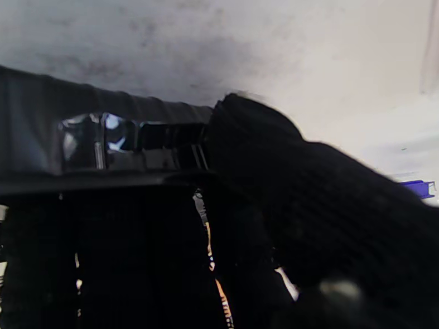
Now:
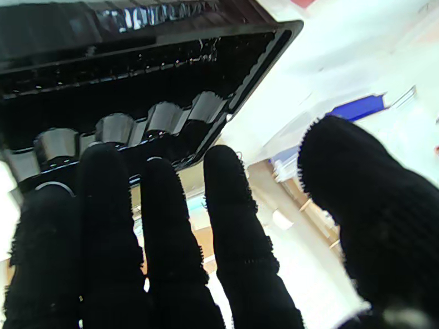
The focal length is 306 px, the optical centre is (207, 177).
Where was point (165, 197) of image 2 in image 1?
moved
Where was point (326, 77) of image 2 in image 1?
[403, 157]
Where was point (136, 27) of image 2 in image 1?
moved
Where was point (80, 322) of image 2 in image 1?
on the gripper
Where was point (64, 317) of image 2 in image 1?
on the gripper
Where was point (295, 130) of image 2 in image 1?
hidden
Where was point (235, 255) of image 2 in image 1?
on the gripper
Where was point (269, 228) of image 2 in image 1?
hidden
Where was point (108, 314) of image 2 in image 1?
on the gripper
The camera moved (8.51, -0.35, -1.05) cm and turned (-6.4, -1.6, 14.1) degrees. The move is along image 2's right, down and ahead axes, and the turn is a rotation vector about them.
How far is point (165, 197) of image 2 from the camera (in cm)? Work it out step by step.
Same point in image 1: it moved, so can't triangulate
Depth: about 11.3 cm
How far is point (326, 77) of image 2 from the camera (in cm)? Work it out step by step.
Same point in image 1: (403, 157)
Lens distortion: small
Corrected for the turn = (403, 157) rotated by (6.4, 1.6, -14.1) degrees = (404, 71)
Disparity in x = 404 - 326 = 78 px
Pixels from centre = 404 - 207 = 197 px
Depth = (focal length * move right - pixels from centre * move ahead) / disparity = (306 * 8.51 - 197 * (-1.05)) / 78 = (2604.06 - (-206.85)) / 78 = 2810.91 / 78 = 36.0 cm
